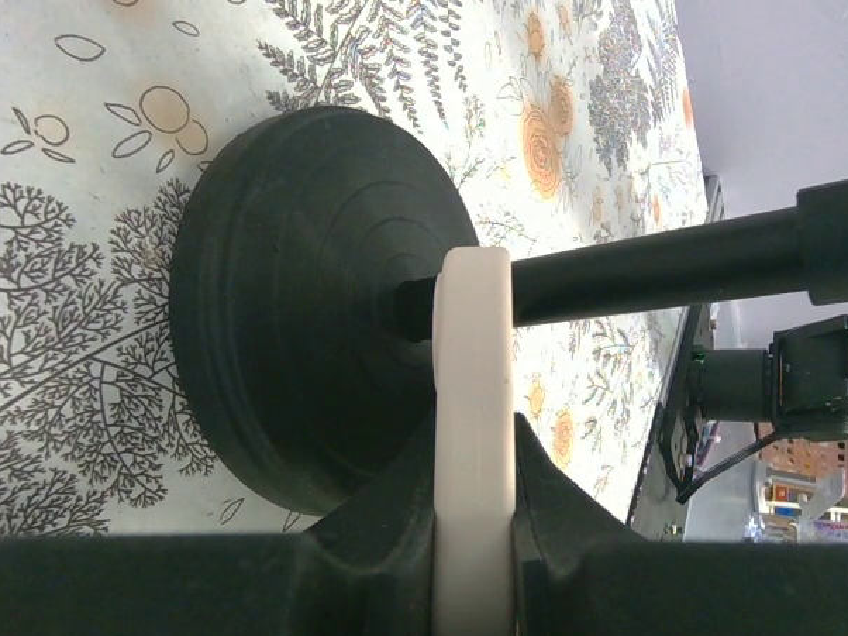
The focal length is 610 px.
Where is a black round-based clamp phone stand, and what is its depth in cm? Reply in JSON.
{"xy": [327, 217], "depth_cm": 14.5}
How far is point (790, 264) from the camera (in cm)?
10.6
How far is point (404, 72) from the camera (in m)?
0.203
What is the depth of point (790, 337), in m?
0.484
